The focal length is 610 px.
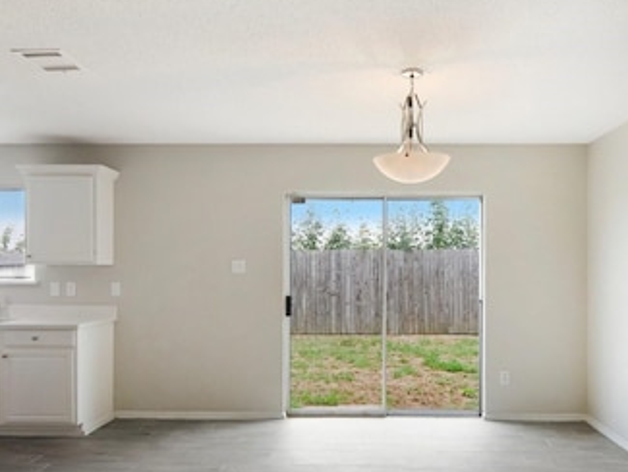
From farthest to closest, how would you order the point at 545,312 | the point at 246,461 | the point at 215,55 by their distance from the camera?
1. the point at 545,312
2. the point at 246,461
3. the point at 215,55

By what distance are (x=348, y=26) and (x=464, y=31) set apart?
538 mm

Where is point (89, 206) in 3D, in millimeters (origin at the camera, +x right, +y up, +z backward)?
(-1835, 234, -5161)

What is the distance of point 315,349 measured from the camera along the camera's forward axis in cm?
550

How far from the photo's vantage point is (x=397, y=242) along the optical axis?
550 cm

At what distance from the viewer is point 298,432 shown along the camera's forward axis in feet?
15.8

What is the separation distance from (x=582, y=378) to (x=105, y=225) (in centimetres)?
434

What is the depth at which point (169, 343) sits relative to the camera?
5.39 metres

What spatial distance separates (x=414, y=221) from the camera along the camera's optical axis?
5508mm

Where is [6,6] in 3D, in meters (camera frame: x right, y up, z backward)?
(-1.29, 0.96, -2.73)

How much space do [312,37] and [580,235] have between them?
3.39 m

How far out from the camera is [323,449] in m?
4.35

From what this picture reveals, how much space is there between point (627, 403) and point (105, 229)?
174 inches

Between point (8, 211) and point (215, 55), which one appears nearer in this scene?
point (215, 55)

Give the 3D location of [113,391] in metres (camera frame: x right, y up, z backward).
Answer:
(-1.76, -1.38, -5.38)

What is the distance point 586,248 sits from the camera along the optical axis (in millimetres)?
5165

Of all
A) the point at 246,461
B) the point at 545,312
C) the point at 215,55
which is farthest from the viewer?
the point at 545,312

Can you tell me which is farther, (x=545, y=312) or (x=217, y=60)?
(x=545, y=312)

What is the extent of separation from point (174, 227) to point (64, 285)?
3.60 ft

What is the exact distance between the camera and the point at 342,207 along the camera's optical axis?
5539 mm

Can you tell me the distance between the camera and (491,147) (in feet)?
17.4

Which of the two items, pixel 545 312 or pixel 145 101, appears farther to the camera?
pixel 545 312

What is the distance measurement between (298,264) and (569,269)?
2.41 m
